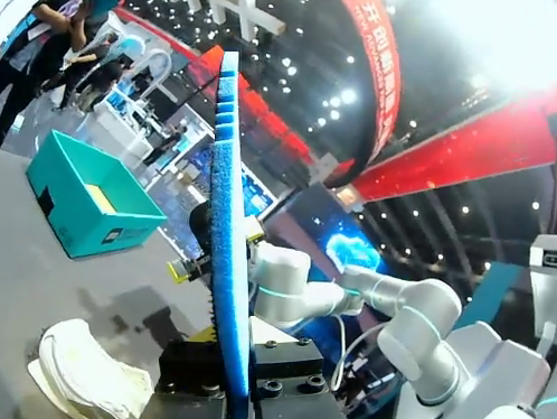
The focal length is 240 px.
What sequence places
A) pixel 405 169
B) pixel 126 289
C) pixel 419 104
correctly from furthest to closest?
1. pixel 405 169
2. pixel 419 104
3. pixel 126 289

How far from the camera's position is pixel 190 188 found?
609.6 cm

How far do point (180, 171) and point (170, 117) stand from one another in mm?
1611

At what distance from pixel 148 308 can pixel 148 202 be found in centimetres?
37.7

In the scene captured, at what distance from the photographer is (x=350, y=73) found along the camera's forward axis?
434.8 centimetres

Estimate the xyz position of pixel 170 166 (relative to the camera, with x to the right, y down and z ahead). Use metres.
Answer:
(-2.877, -1.219, 5.872)

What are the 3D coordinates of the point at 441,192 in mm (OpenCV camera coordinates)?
(3702, -478, 4435)

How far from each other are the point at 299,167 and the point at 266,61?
326.9 cm

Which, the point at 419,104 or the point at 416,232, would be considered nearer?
the point at 419,104

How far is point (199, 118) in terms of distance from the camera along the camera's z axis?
604.6cm

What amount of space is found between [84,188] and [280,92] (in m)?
6.869

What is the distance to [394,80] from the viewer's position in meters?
3.683

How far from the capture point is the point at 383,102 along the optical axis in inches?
160.22

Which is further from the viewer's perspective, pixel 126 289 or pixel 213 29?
pixel 213 29

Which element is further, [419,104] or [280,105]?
[280,105]

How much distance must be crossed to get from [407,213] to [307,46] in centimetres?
482.4

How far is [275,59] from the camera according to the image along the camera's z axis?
5.590 meters

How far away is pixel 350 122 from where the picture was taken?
5255 mm

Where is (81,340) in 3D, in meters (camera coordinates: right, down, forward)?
(-0.219, 0.144, 0.165)

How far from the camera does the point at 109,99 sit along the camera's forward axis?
4.022m

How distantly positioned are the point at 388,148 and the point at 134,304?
566.3cm

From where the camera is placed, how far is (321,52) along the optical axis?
4484 mm

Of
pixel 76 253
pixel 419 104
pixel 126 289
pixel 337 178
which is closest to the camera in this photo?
pixel 76 253
